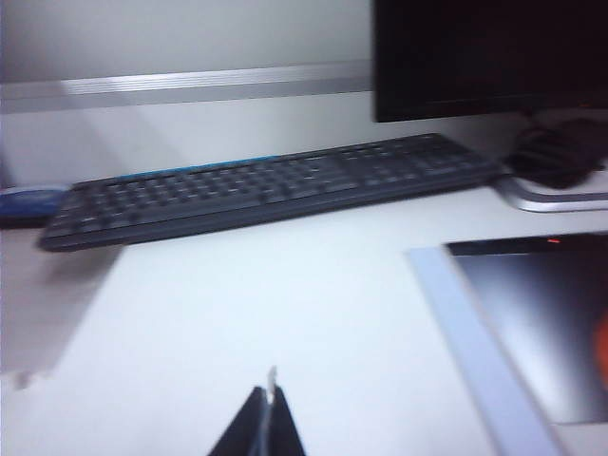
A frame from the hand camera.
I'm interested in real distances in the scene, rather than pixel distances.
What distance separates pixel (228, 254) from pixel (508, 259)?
Roughly 219 mm in a straight line.
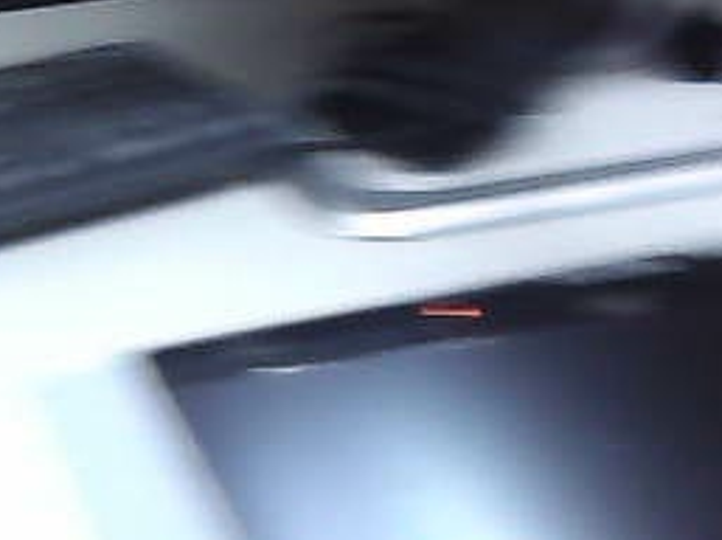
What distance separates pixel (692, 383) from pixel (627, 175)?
Roughly 133 mm in a straight line.
